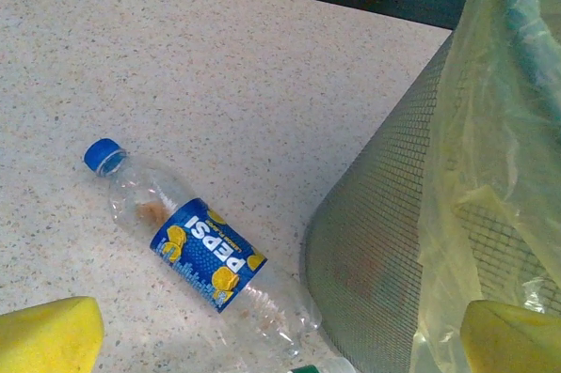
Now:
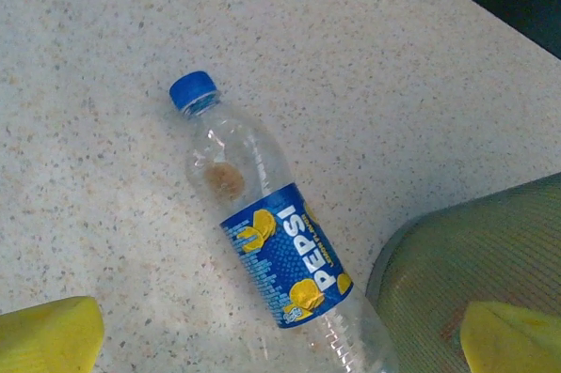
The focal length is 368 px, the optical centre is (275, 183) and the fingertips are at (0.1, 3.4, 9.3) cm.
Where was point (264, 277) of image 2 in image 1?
[191, 277]
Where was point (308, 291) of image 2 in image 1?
[225, 276]
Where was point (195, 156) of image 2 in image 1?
[111, 202]
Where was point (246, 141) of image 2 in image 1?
[148, 179]
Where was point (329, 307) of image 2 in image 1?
[245, 283]
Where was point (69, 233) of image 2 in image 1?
[36, 293]
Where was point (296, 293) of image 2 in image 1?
[217, 280]
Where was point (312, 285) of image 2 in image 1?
[226, 270]
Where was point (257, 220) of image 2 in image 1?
[171, 235]
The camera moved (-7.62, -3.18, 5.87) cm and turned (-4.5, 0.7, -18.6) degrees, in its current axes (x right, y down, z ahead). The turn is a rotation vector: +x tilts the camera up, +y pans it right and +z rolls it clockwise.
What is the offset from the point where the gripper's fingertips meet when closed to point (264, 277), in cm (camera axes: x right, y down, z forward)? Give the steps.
Same point in image 1: (191, 277)
Lens distortion: small
Without the rotation = (191, 277) rotated by (4.5, -0.7, 18.6) degrees = (167, 216)
Disparity in x = 167 - 264 = -97 px
Pixels from centre = 167 - 275 = -108 px
Depth = (focal length × move right - pixels from centre × move ahead) / disparity = (368 × (-7.62) - (-108) × 5.87) / (-97) = (-2804.16 - (-633.96)) / (-97) = -2170.2 / (-97) = 22.4 cm
Right of the camera = (x - centre x) × depth / focal length = (264 - 275) × 22.4 / 368 = -0.7 cm
Down from the camera = (y - centre y) × depth / focal length = (277 - 183) × 22.4 / 368 = 5.7 cm
Offset = (right, down, depth) - fingertips = (-0.7, 5.7, 22.4) - (0.1, 3.4, 9.3) = (-0.8, 2.3, 13.1) cm
Would the fingertips close on that exact spot? no
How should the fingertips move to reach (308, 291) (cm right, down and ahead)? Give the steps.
Same point in image 1: (225, 276)
Lens distortion: small
Without the rotation = (225, 276) rotated by (4.5, -0.7, 18.6) degrees = (199, 225)
Disparity in x = 199 - 308 = -109 px
Pixels from centre = 199 - 275 = -76 px
Depth = (focal length × move right - pixels from centre × move ahead) / disparity = (368 × (-7.62) - (-76) × 5.87) / (-109) = (-2804.16 - (-446.12)) / (-109) = -2358.04 / (-109) = 21.6 cm
Right of the camera = (x - centre x) × depth / focal length = (308 - 275) × 21.6 / 368 = 1.9 cm
Down from the camera = (y - centre y) × depth / focal length = (291 - 183) × 21.6 / 368 = 6.3 cm
Offset = (right, down, depth) - fingertips = (1.9, 6.3, 21.6) - (0.1, 3.4, 9.3) = (1.8, 2.9, 12.3) cm
Would the fingertips close on that exact spot? no
